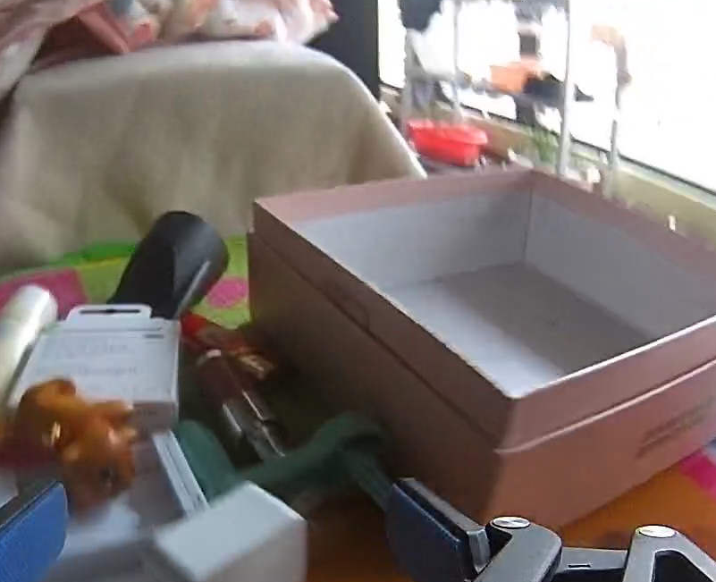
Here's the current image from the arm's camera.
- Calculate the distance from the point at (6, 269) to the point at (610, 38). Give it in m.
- Approximately 2.213m.
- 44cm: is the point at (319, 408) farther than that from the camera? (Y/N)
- N.
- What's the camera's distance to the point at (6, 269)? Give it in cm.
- Approximately 39.5cm.
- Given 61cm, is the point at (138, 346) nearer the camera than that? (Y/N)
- Y.
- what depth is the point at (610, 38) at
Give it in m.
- Approximately 2.095m.
